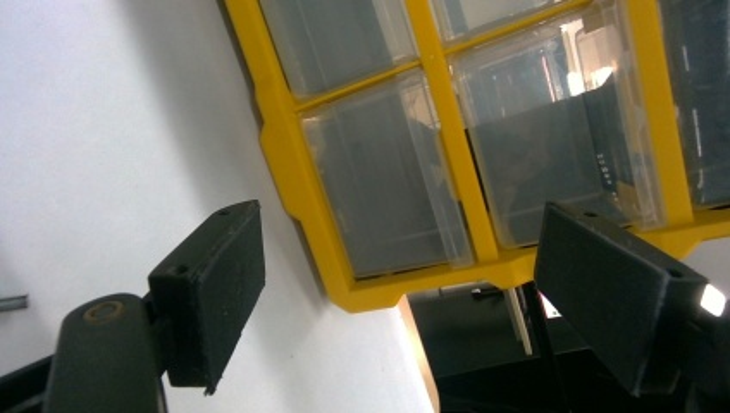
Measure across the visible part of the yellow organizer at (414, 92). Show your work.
Actual size ≈ 21.4 cm
Opposite edges: (267, 160), (670, 96)
Apparent size = sqrt((670 - 267)^2 + (160 - 96)^2) = 408 px
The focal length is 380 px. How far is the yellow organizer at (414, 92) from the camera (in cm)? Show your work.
Depth = focal length * actual size / apparent size = 380 * 21.4 / 408 = 19.9 cm
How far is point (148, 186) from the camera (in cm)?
15.3
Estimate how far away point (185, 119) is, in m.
0.18
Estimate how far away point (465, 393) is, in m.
1.62
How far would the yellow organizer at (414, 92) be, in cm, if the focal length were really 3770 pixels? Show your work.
Depth = focal length * actual size / apparent size = 3770 * 21.4 / 408 = 197.7 cm
